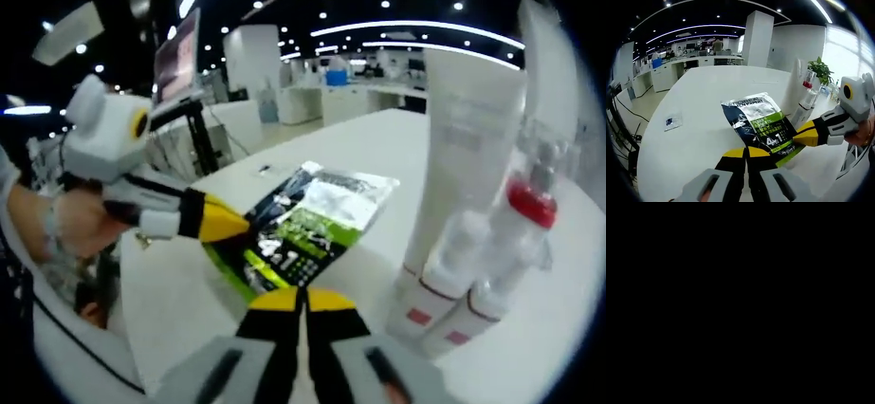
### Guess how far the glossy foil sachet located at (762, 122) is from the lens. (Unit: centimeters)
About 15cm

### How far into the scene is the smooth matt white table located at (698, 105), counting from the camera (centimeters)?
About 26cm

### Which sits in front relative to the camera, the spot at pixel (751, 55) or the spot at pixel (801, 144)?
The spot at pixel (801, 144)

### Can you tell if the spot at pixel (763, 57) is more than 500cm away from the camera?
No

